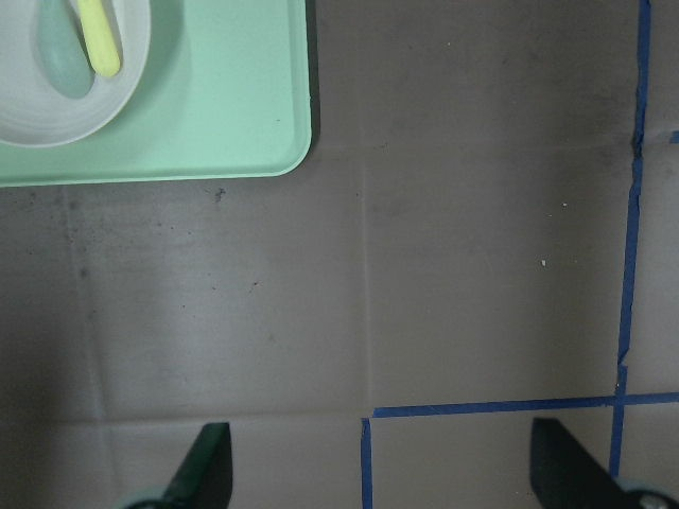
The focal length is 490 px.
Depth of point (377, 340) from the viewer? Tell me briefly.
Answer:
The camera is 0.448m from point (377, 340).
How far does point (343, 422) lie from the point of view of this shot? Tell me briefly.
Answer:
The depth is 0.464m.
Between point (549, 83) and point (343, 422), how far is it? Tell me briefly.
Answer:
The distance is about 0.349m.
Tell me the distance between point (29, 84) and point (661, 240). Tell me briefly.
Answer:
About 0.550m, straight-line.
Tell me how far into the scene point (29, 84) sits, measured from the camera. Tell me briefly.
Answer:
The camera is 0.394m from point (29, 84).
Point (661, 240) — depth? Tell me briefly.
Answer:
Close to 0.433m.
